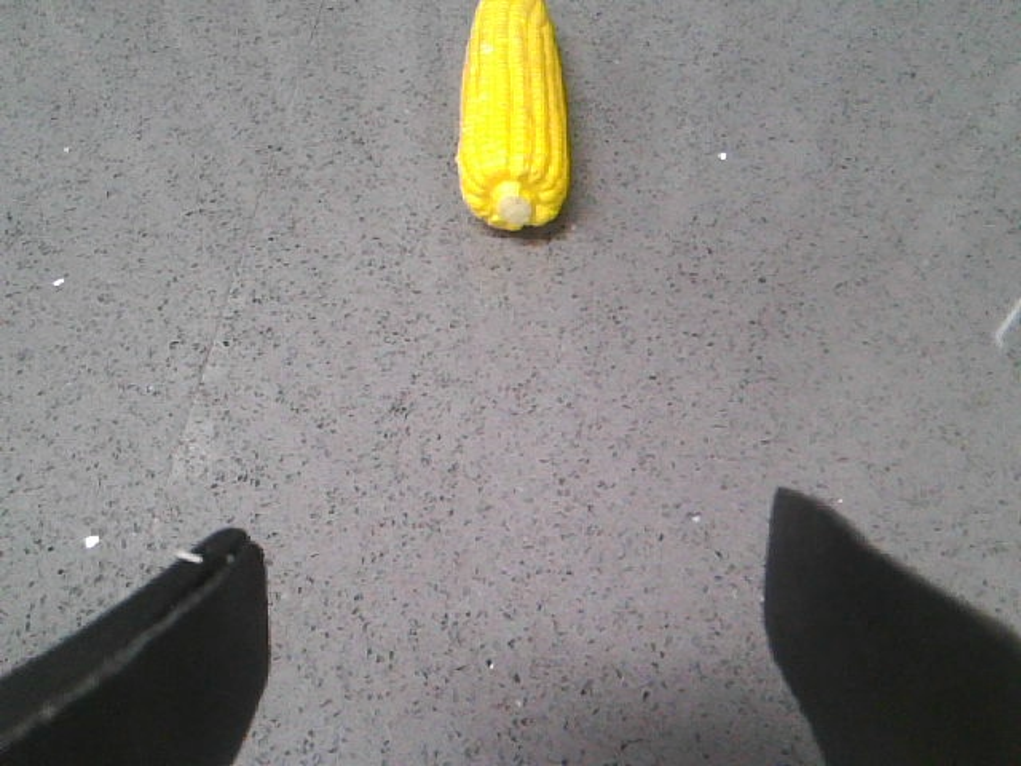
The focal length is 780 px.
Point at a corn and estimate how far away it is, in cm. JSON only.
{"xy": [512, 150], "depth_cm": 33.6}
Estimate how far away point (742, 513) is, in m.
0.287
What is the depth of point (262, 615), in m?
0.115
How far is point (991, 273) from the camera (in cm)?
34.7
